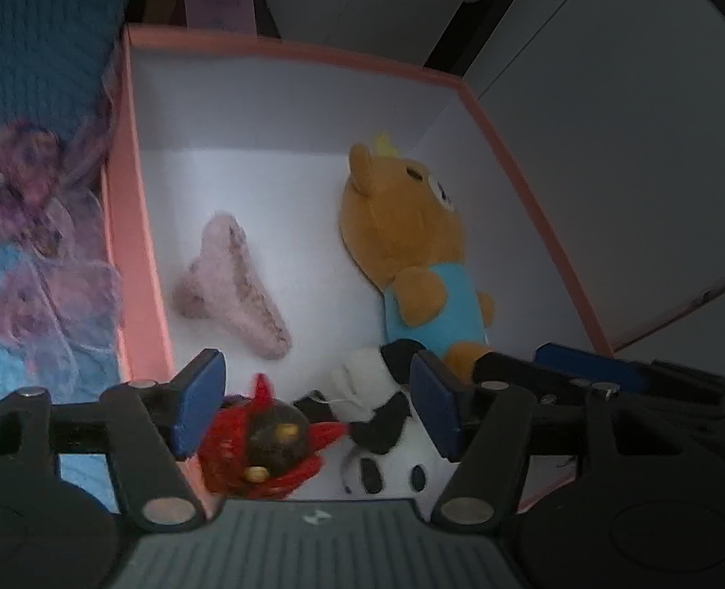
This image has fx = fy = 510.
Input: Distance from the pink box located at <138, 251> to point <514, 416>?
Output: The distance is about 20.1 cm.
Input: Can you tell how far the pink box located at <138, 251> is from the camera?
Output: Somewhere near 23.1 cm.
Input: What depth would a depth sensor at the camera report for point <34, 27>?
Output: That's 23.4 cm.
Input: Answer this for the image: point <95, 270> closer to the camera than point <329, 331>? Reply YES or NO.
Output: YES
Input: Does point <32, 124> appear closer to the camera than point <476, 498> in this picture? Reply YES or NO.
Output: NO
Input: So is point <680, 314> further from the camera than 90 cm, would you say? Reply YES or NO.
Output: NO
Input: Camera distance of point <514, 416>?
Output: 9.1 cm from the camera.
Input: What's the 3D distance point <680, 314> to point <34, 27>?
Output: approx 57.2 cm
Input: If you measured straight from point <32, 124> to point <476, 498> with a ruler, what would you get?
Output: Around 35.6 cm.
